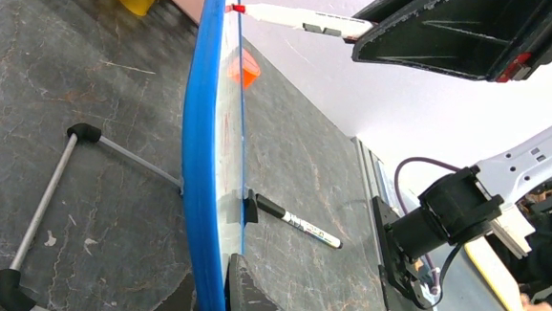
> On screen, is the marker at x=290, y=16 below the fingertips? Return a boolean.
false
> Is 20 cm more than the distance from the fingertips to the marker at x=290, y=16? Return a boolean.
true
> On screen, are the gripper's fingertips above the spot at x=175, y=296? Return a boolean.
true
